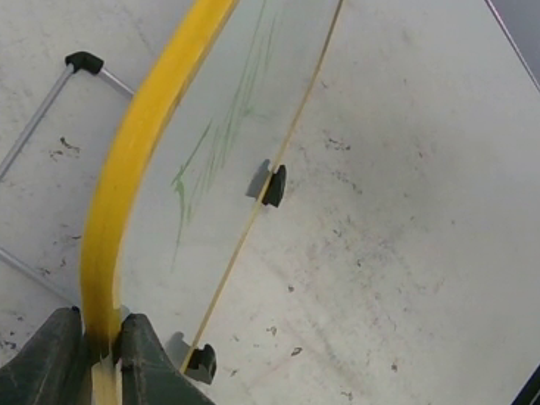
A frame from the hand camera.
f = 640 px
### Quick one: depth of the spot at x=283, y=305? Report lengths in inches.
18.0 inches

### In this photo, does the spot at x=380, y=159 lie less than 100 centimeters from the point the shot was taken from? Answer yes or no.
Yes

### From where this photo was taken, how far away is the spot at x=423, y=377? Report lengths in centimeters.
52.5 centimeters

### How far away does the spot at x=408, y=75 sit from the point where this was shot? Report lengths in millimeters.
656 millimeters

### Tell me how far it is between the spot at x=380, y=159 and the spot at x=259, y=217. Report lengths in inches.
6.2 inches

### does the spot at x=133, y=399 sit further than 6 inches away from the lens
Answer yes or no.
No

